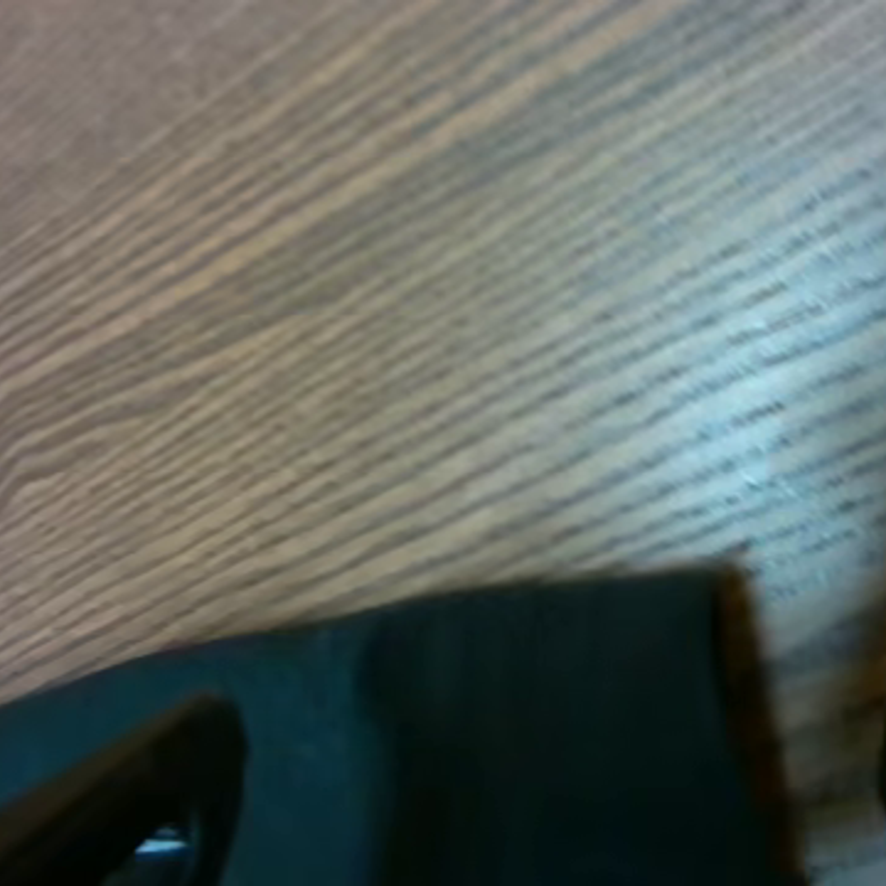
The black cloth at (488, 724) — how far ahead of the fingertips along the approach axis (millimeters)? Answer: Approx. 25 millimeters.
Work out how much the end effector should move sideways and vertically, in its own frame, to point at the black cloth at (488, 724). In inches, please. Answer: It's 0.5 inches to the left and 0.9 inches down in the gripper's frame.
